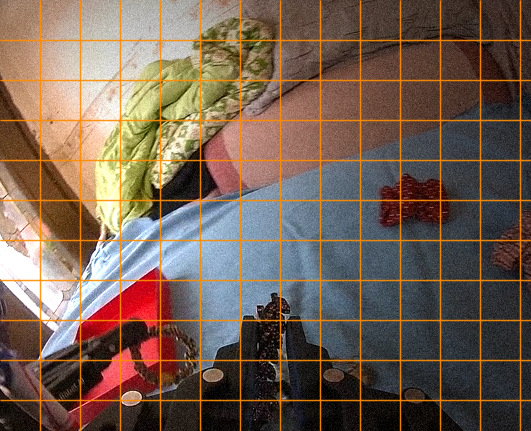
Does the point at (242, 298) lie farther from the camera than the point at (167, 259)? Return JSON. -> {"estimate": false}
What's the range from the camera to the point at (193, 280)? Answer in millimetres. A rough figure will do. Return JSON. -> {"estimate_mm": 420}
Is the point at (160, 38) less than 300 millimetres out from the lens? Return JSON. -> {"estimate": false}
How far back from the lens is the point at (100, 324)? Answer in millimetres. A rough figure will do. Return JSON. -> {"estimate_mm": 431}
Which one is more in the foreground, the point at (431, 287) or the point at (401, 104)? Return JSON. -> {"estimate": "point at (431, 287)"}
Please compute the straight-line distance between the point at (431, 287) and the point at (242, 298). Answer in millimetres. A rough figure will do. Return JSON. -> {"estimate_mm": 222}
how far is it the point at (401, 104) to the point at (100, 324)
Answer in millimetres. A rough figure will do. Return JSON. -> {"estimate_mm": 770}
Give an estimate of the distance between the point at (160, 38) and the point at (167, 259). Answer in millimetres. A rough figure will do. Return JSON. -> {"estimate_mm": 781}
